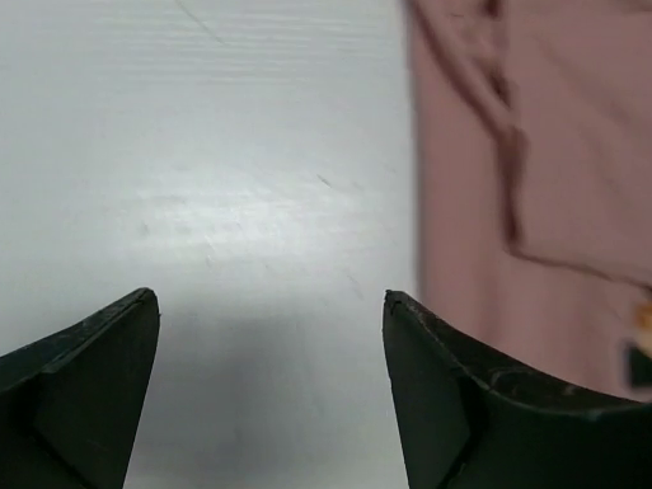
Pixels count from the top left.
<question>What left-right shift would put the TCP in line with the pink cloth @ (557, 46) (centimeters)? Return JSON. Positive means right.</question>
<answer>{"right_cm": 15.6}</answer>
